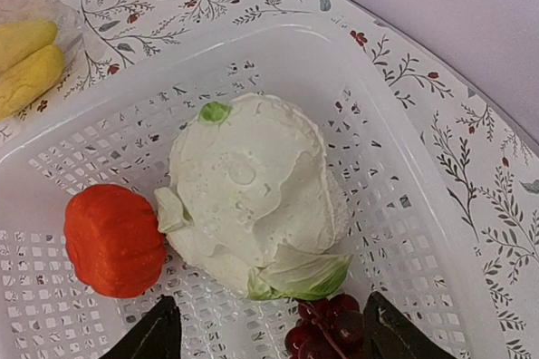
the fruit at [31, 77] alignment move from the gripper's centerline: 26.1 centimeters left, then 4.9 centimeters up
the fruit at [31, 77] along-axis offset from the gripper tips: 21.4 centimeters
the white lattice basket at [111, 135] relative to gripper: 9.8 centimeters left, then 2.2 centimeters up, then 10.2 centimeters forward
